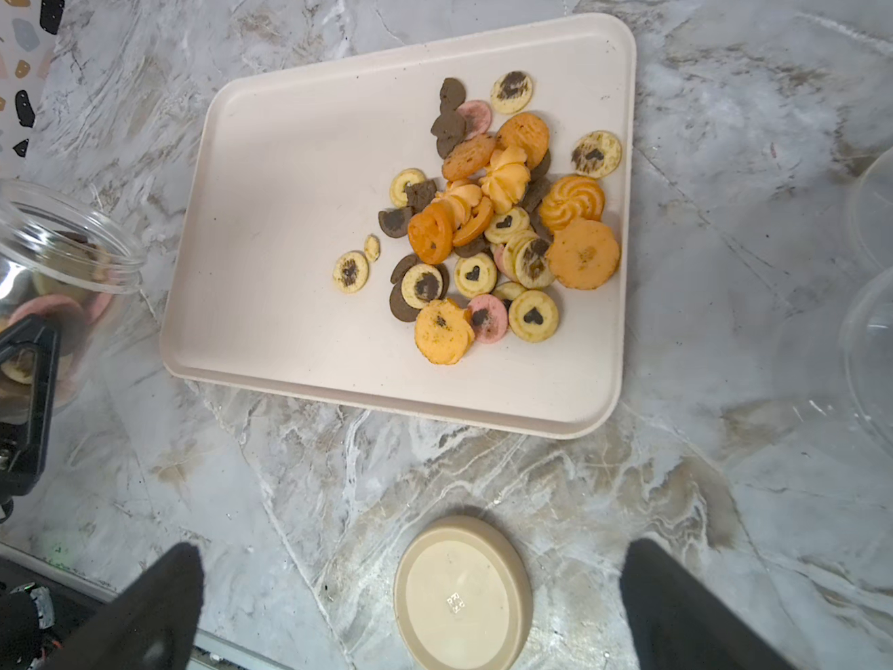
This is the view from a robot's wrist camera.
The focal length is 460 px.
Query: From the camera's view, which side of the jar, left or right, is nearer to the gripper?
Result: Right.
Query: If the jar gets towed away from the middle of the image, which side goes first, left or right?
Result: Left.
